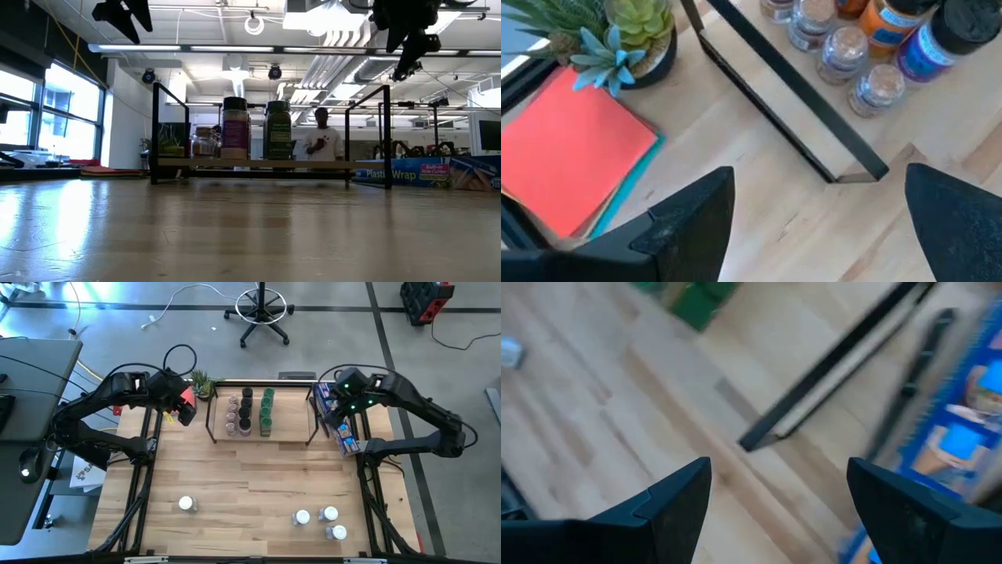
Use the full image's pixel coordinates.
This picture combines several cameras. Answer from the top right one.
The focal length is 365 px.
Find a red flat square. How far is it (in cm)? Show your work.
Location: (569, 147)
Edge pixels: (523, 112), (613, 191)
Apparent span = sqrt((613 - 523)^2 + (191 - 112)^2) = 120 px
Physical span: about 12.0 cm
Distance = focal length * physical span / apparent span = 365 * 12.0 / 120 = 36.5 cm
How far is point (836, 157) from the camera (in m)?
0.342
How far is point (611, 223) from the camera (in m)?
0.360
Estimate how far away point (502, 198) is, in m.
0.343
